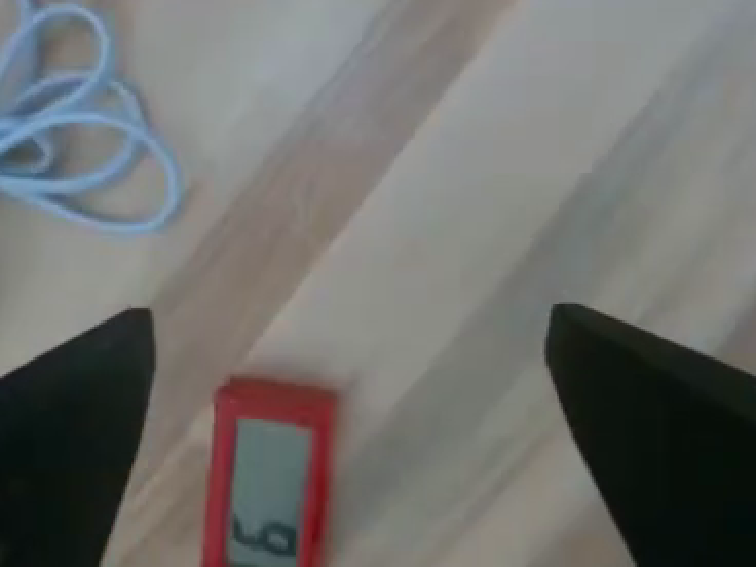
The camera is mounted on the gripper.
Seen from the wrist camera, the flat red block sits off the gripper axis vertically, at 8.5cm down.
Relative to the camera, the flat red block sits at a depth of 19.6cm.
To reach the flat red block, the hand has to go left.
